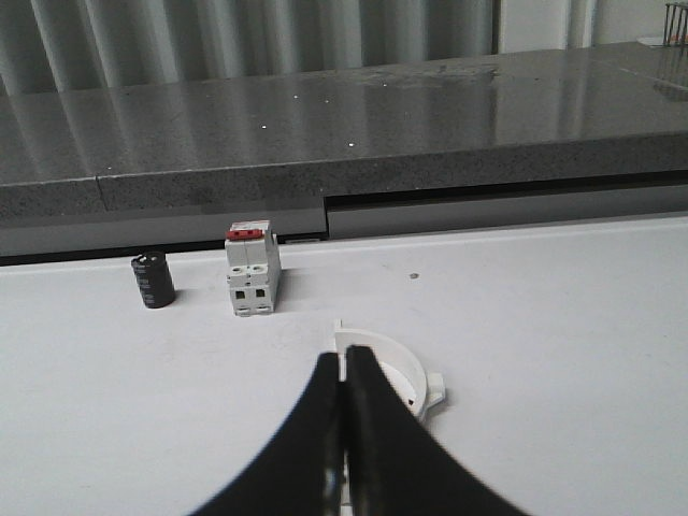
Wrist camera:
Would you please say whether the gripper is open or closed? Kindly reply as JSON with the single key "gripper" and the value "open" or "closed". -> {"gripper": "closed"}
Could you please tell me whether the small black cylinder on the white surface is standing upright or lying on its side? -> The small black cylinder is standing upright.
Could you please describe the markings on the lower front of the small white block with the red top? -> There are two dark, square openings side by side on its lower front.
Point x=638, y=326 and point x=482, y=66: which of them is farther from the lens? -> point x=482, y=66
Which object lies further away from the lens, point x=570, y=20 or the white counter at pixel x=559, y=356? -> point x=570, y=20
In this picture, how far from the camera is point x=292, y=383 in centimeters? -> 39.4
